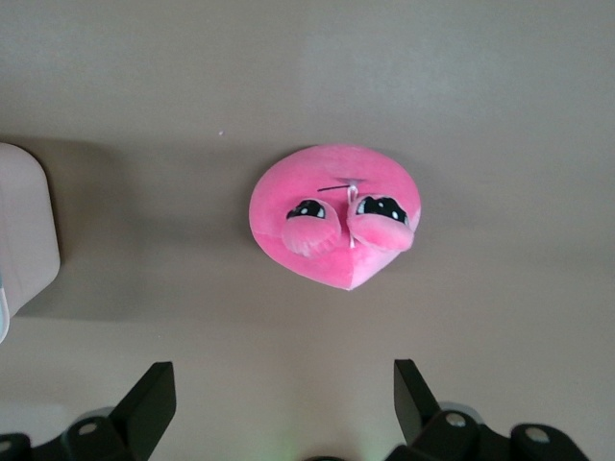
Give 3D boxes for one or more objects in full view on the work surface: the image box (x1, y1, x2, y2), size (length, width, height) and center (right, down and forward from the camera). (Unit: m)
- pink plush toy: [250, 145, 421, 290]; [0.157, 0.140, 0.193]; [0.023, -0.023, 0.384] m

